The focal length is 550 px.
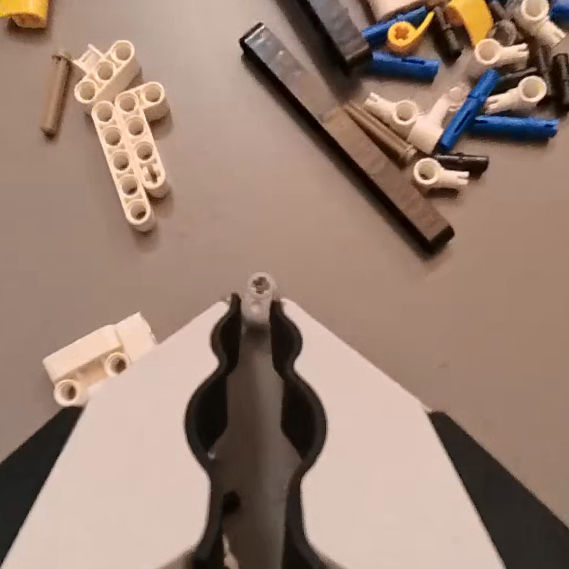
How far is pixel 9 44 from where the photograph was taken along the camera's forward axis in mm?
183

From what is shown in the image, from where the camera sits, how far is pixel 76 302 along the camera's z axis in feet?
0.538

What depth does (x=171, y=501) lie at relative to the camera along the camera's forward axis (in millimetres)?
73

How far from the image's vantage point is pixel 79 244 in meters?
0.168

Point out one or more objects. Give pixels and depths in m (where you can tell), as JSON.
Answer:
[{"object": "small grey connector", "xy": [259, 289]}, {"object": "white block", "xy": [99, 355], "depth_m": 0.154}, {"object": "black strip", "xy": [349, 134], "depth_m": 0.168}]

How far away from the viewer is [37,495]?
0.073 metres

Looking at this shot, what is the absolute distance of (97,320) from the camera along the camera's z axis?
16.3 centimetres
